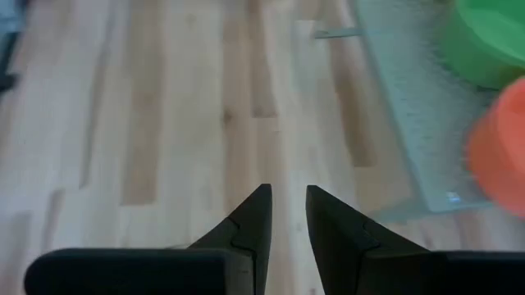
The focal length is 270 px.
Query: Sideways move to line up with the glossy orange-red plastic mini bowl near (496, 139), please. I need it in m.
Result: Around 0.155 m to the right.
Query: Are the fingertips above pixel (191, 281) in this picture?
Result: Yes.
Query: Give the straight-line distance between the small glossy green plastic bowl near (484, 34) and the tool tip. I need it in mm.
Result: Estimated at 219 mm.
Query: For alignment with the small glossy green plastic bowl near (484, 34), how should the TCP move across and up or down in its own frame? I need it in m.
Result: It's 0.162 m to the right and 0.068 m up in the gripper's frame.
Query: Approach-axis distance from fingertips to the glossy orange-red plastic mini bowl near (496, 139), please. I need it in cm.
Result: Close to 8.3 cm.
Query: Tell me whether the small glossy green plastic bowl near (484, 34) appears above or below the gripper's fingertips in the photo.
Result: The small glossy green plastic bowl near (484, 34) appears above the gripper's fingertips in the photo.
